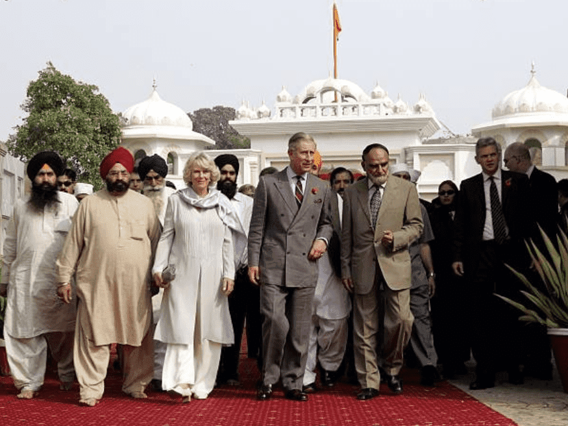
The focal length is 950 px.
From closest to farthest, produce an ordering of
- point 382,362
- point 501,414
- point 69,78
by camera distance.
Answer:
1. point 501,414
2. point 382,362
3. point 69,78

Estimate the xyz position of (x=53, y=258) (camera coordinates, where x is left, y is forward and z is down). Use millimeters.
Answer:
(1761, 7240, 350)

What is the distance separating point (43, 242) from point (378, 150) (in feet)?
8.70

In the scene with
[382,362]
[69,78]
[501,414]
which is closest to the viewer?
[501,414]

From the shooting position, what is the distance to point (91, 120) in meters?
32.6

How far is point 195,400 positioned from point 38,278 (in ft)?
5.03

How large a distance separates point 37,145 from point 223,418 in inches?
1093

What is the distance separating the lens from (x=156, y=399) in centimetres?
689

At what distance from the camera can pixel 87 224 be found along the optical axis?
6.94m

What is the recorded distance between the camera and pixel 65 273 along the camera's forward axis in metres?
6.82

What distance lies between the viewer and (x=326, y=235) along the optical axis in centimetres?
712

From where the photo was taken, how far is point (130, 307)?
22.6ft

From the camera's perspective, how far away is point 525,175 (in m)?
7.68

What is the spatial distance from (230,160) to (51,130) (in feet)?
82.0

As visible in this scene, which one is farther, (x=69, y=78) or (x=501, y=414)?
(x=69, y=78)

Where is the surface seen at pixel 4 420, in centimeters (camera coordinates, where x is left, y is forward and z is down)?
(176, 596, 130)

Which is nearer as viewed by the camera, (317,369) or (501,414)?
(501,414)

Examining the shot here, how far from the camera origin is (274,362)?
22.5 ft

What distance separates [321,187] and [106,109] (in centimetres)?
2739

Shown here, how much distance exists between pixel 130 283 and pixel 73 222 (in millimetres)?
618

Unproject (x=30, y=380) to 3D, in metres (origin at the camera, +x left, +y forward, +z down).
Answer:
(1.88, 7.01, 1.24)

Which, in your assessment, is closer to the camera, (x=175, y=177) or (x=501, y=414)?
(x=501, y=414)

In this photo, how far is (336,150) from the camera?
33.6 m
